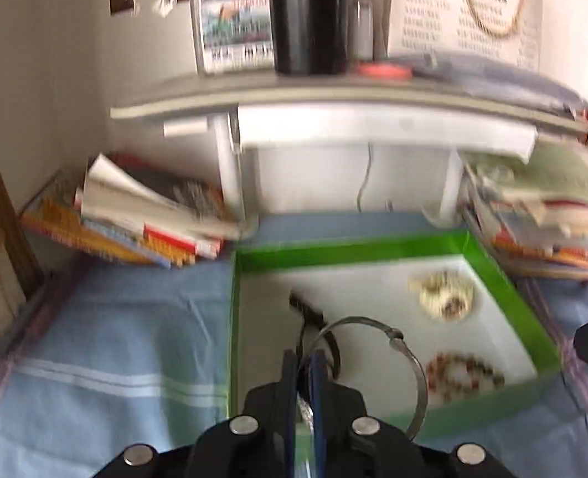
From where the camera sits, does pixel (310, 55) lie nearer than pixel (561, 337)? Yes.
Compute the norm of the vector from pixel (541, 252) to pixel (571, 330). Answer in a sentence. The direct distance between pixel (541, 252) and pixel (571, 330) works out to 13 cm.
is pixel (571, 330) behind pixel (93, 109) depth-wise No.
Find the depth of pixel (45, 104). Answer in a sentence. Seen from the camera, pixel (45, 104) lies at a depth of 42 cm.
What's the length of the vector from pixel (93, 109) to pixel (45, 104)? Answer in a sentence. The 3D distance between pixel (93, 109) and pixel (45, 104) comes to 9 cm.
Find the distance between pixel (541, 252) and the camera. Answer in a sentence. Measured from the camera, pixel (541, 252) is 39 cm away.
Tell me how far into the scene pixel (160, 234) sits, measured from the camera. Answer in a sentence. From the lens, pixel (160, 234) is about 42 cm away.
